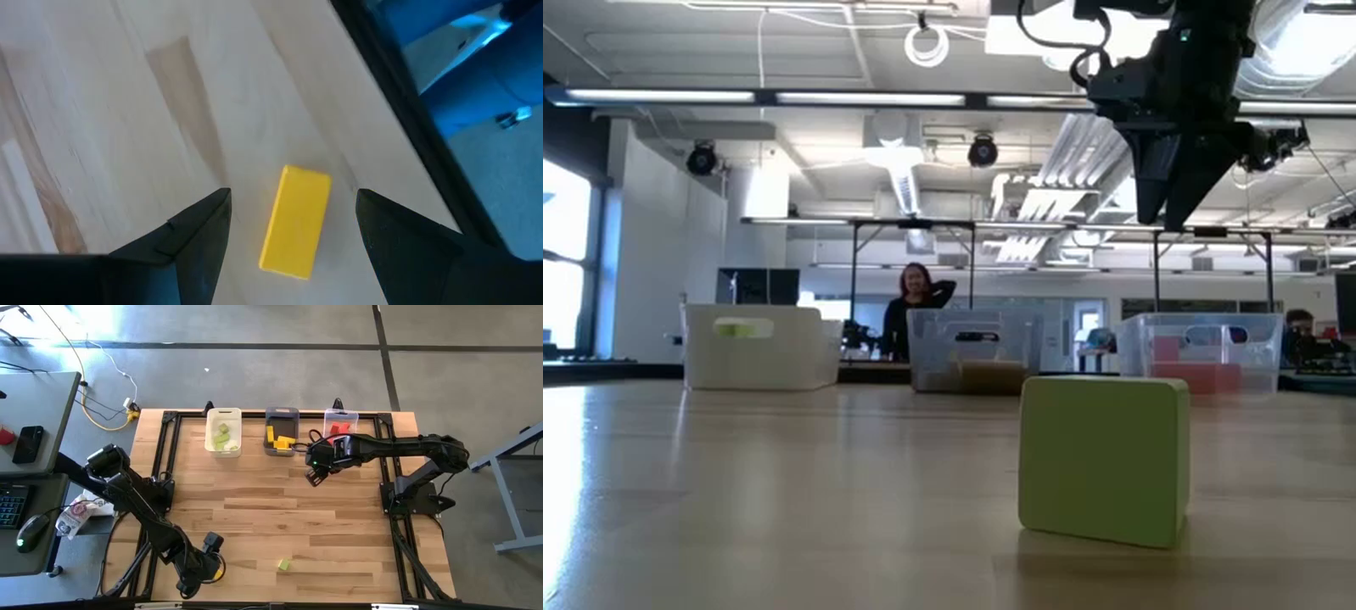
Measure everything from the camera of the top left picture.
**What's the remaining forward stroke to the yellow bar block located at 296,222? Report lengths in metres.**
Looks like 0.04 metres.

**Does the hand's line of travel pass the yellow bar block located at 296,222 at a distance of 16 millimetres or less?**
no

